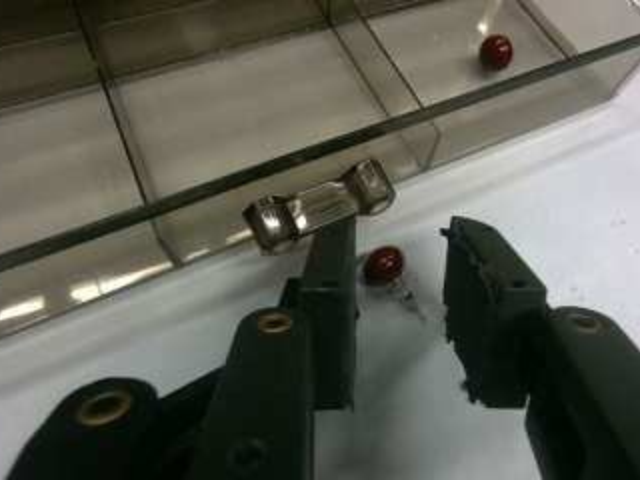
how wide the dark red round-headed pin at <495, 55> is (cm)? Answer: 1.1 cm
